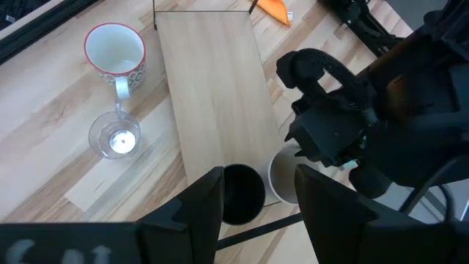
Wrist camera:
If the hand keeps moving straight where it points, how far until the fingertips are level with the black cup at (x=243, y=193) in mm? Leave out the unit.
190
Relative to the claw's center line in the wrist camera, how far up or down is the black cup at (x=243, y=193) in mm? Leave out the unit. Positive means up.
-137
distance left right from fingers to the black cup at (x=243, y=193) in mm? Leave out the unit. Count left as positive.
+1
